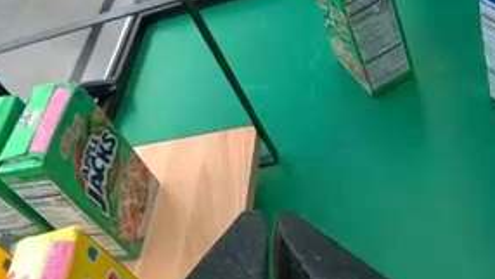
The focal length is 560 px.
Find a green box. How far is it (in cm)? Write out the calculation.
Pixel: (77, 172)
Endpoints: (45, 217), (119, 135)
Size in the image = sqrt((119 - 45)^2 + (217 - 135)^2) = 110 px
Physical size: about 7.9 cm
Depth = focal length * physical size / size in the image = 560 * 7.9 / 110 = 40.2 cm
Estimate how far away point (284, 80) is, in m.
0.547
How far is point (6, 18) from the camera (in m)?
3.194
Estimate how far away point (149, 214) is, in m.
0.442
